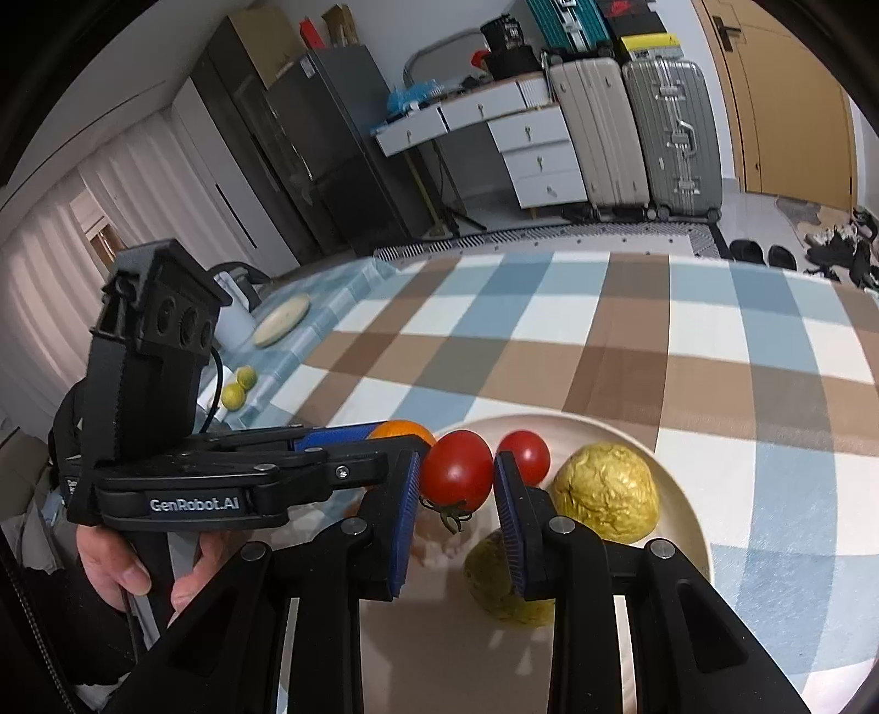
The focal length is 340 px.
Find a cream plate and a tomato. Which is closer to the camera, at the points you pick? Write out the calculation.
Cream plate: pixel (288, 313), depth ≈ 81.2 cm
Tomato: pixel (529, 450), depth ≈ 16.8 cm
Depths: 16.8 < 81.2
Closer: tomato
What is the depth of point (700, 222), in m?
1.067
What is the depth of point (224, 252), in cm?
262.1
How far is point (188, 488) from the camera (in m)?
0.076
